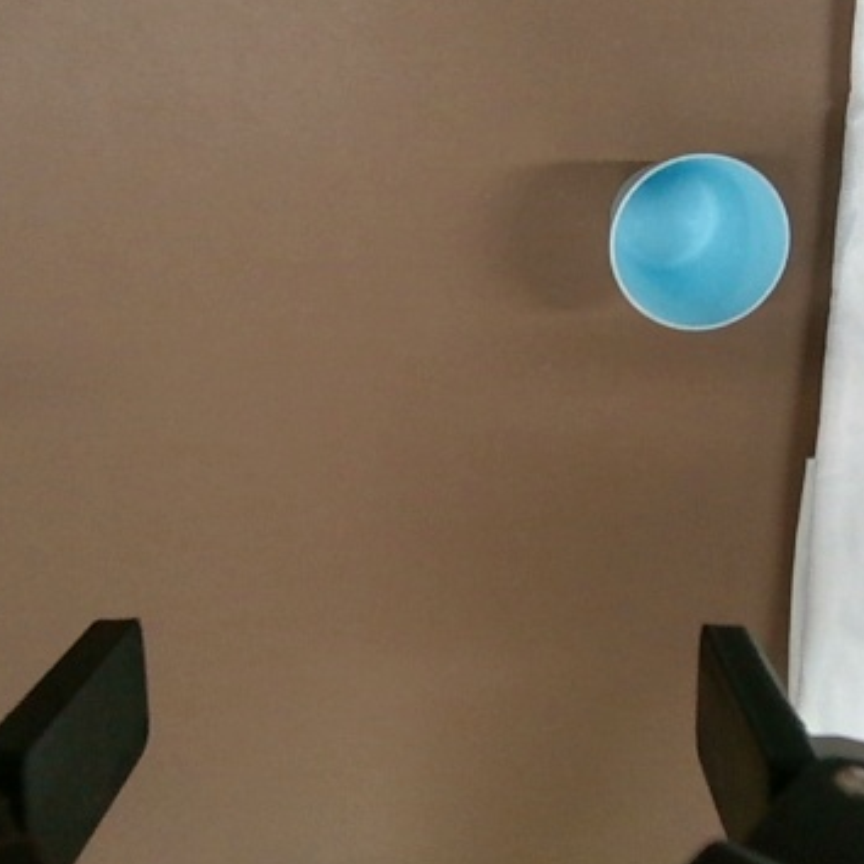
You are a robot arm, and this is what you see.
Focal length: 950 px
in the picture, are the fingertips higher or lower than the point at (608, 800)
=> higher
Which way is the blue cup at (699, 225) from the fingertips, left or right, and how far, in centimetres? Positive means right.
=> +12.0
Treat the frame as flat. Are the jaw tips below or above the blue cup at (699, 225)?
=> below
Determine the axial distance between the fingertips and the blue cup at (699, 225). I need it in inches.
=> 12.7
